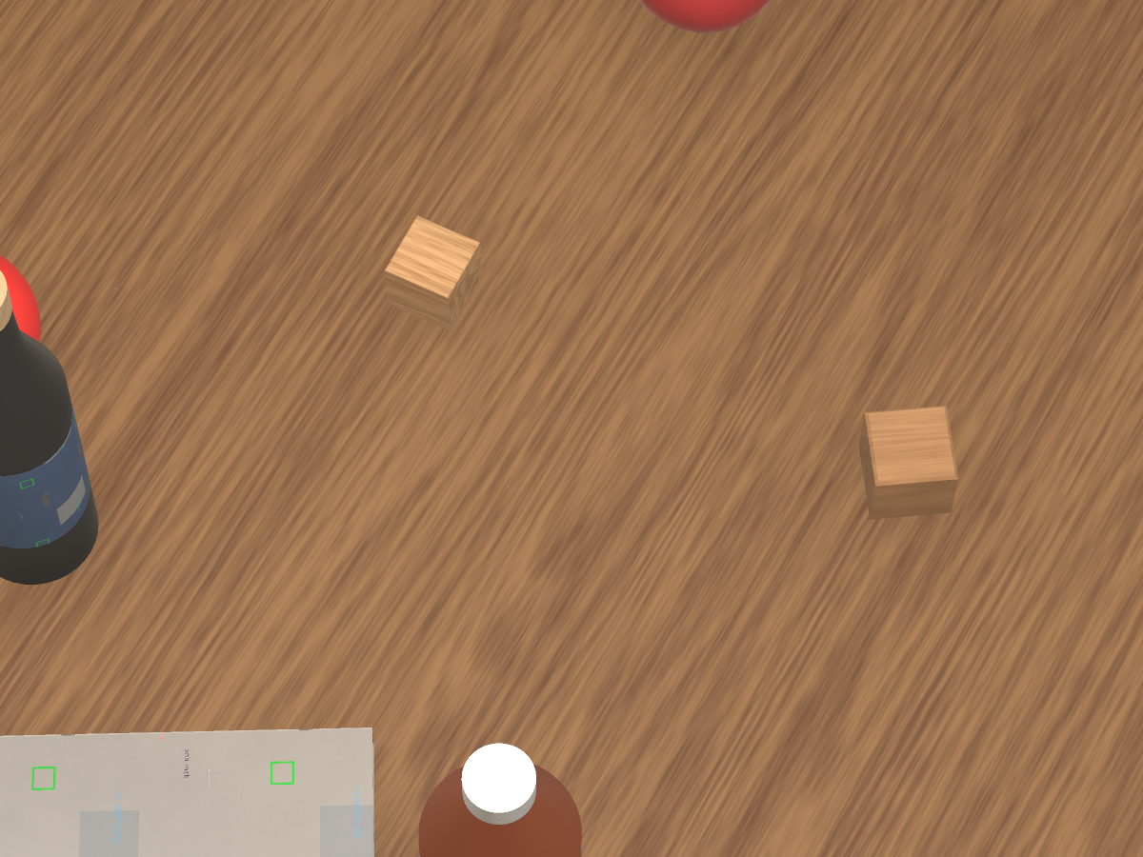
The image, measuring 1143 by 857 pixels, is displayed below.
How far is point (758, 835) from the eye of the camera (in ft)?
5.766

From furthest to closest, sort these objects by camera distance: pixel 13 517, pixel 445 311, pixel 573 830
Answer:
pixel 445 311 → pixel 13 517 → pixel 573 830

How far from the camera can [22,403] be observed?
5.494 feet

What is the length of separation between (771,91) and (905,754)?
0.362 metres

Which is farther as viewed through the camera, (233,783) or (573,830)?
(233,783)

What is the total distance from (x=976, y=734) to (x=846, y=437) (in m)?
0.163

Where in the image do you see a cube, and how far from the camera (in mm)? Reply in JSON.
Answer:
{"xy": [432, 272], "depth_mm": 1850}

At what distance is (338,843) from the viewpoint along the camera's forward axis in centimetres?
173.7

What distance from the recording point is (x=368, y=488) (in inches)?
72.26

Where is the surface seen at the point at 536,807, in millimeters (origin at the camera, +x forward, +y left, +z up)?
(1572, 14, -155)

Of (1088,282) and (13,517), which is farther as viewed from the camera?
(1088,282)

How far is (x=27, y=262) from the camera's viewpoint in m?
1.890

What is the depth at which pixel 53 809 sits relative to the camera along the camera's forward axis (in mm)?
1744

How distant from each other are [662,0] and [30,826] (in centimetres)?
51.5

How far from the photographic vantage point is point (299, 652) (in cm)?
179.7

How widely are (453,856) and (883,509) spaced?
13.28 inches

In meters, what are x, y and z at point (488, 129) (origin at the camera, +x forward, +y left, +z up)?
(1.926, 0.042, 0.149)

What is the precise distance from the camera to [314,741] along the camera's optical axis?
1760 millimetres
